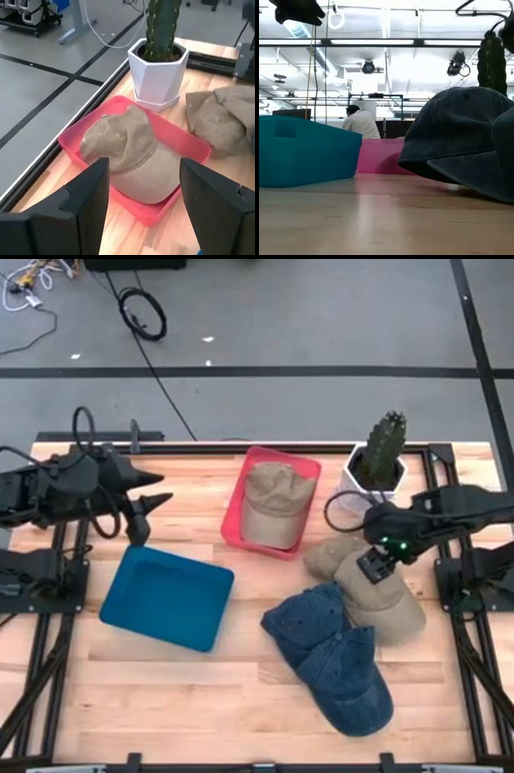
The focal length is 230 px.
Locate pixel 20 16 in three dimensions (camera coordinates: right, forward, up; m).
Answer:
(-1.493, 3.180, 1.551)

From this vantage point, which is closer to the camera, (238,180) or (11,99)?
(238,180)

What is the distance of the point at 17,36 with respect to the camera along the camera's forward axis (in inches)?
124.30

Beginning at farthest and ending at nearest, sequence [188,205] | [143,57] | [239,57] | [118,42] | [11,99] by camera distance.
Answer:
1. [118,42]
2. [11,99]
3. [239,57]
4. [143,57]
5. [188,205]

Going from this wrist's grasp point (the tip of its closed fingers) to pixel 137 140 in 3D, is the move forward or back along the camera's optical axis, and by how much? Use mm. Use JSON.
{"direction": "forward", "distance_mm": 278}

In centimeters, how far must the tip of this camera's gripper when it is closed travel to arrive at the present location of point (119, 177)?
30.7

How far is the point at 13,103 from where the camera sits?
214.7 cm

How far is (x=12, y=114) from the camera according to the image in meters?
2.035

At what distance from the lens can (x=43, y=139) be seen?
181.6 centimetres

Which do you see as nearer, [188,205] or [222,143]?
[188,205]

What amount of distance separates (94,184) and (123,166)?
0.323 metres

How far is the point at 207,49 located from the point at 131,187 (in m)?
0.616

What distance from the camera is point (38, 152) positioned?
1.728 meters

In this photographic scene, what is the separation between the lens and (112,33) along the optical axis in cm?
307.1

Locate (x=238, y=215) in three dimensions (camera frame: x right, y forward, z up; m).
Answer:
(0.029, 0.061, -0.023)

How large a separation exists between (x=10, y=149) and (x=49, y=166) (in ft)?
4.803

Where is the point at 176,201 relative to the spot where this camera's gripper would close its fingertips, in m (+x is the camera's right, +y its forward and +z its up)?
(0.084, 0.325, -0.121)

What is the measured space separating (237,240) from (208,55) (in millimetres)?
791

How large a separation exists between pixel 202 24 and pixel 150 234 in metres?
3.256

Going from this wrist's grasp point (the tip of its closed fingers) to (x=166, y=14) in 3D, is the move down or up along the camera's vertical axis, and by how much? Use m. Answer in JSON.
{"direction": "up", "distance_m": 0.246}

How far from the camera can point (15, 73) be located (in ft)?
8.271

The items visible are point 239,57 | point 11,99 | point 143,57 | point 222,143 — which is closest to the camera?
point 222,143

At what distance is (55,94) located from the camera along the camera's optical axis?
7.258 ft

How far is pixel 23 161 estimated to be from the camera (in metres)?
1.674

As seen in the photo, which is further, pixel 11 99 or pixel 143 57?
pixel 11 99

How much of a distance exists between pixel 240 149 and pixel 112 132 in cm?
29.2

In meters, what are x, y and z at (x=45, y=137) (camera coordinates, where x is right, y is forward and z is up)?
(-0.659, 1.834, -0.077)
